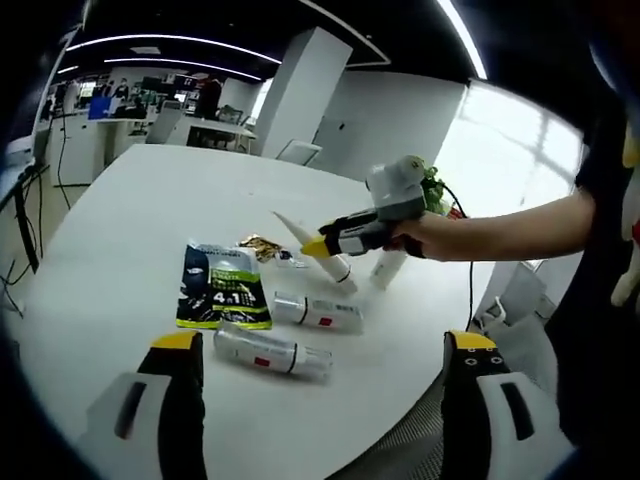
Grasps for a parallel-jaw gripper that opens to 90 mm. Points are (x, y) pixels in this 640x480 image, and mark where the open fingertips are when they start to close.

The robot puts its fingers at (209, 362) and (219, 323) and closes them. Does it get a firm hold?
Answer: No

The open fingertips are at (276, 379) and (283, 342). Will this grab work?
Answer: Yes

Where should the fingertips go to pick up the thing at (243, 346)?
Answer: [[252, 385], [279, 332]]

